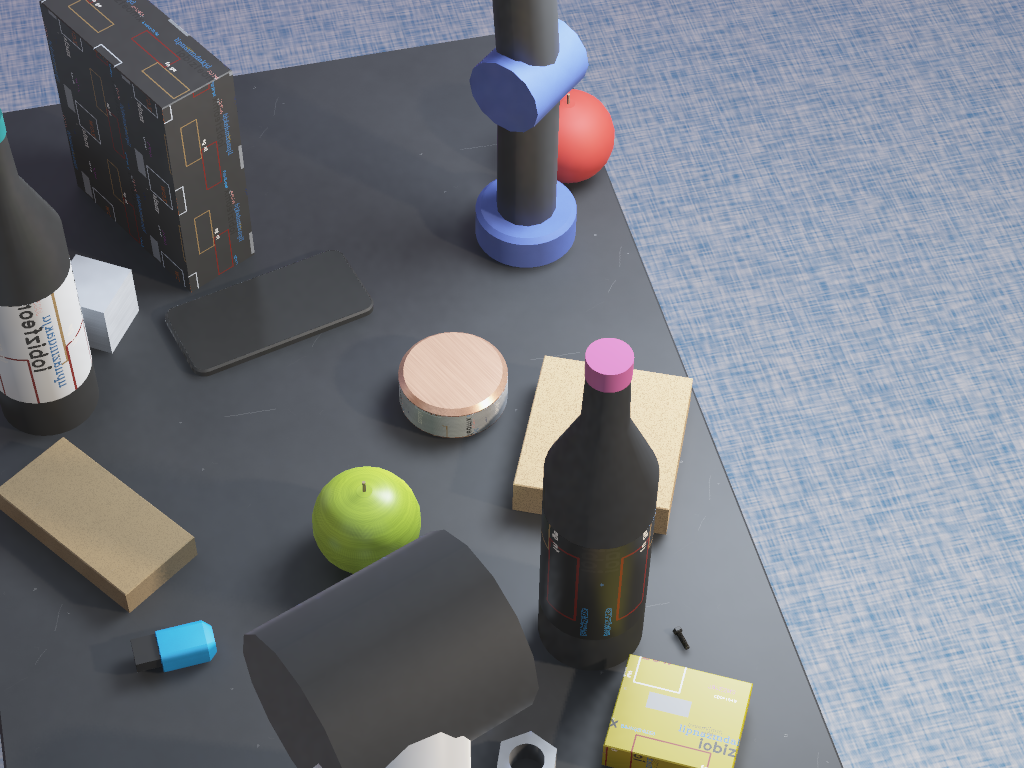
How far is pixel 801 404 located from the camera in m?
2.690

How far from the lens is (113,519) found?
1.545 metres

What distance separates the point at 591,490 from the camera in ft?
4.406

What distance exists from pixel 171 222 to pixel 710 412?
3.772 feet

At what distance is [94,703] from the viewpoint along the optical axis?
1.473m

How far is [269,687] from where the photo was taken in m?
0.962

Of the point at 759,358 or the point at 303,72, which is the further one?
the point at 759,358

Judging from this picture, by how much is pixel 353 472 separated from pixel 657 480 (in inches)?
10.17

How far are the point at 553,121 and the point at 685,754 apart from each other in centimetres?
51.6

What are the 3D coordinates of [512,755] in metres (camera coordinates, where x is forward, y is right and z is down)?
(1.436, 0.000, 0.254)

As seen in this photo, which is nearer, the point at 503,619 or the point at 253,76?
the point at 503,619

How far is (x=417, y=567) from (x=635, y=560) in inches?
18.49

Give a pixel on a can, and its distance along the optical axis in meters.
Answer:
(453, 384), 1.615 meters

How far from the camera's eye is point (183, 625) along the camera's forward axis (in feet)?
4.894

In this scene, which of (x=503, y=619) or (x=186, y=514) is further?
(x=186, y=514)

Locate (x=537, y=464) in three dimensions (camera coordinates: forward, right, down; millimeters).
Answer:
(1570, 19, 60)

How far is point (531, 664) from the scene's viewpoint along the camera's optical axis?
3.125 ft

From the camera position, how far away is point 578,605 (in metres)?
1.433
